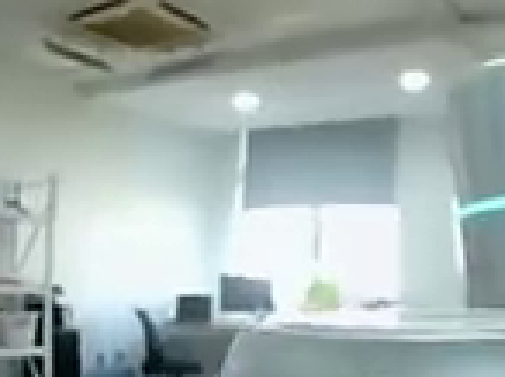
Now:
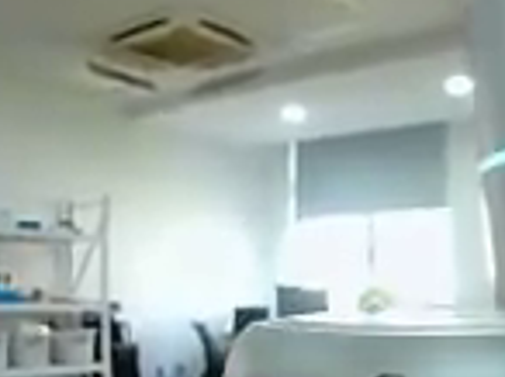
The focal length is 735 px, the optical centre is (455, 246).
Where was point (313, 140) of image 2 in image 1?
[263, 128]
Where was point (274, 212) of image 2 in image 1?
[221, 200]
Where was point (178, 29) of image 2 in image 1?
[136, 10]
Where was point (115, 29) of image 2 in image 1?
[74, 7]
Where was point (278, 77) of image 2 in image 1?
[233, 64]
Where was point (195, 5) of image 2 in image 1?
out of view
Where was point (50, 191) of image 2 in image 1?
out of view
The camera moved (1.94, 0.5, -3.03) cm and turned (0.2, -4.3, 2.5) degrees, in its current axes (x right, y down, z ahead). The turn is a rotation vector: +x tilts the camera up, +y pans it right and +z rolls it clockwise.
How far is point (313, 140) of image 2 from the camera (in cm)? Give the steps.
Same point in image 1: (263, 128)
Lens distortion: too large to triangulate
Depth by eye ~ 583.4 cm
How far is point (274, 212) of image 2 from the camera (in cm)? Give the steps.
Same point in image 1: (221, 200)
Lens distortion: too large to triangulate
Depth by eye ~ 626.4 cm
